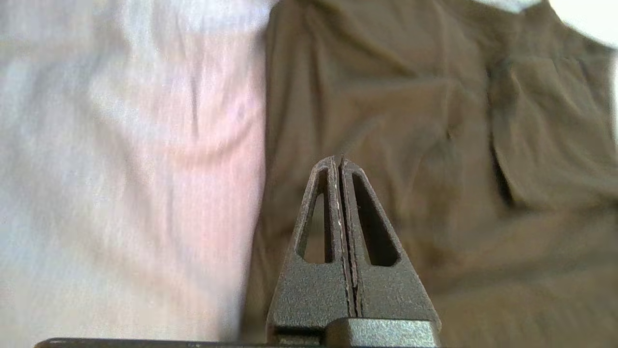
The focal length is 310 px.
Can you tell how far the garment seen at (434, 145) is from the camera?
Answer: The camera sees the garment seen at (434, 145) at a depth of 29.1cm.
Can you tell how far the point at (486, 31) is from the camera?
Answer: The camera sees the point at (486, 31) at a depth of 33.7cm.
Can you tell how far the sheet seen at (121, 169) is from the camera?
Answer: The camera sees the sheet seen at (121, 169) at a depth of 20.3cm.
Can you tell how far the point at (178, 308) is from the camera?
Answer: The camera sees the point at (178, 308) at a depth of 20.0cm.
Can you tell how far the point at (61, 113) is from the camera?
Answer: The camera sees the point at (61, 113) at a depth of 20.1cm.
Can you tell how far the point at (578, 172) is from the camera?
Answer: The camera sees the point at (578, 172) at a depth of 33.8cm.
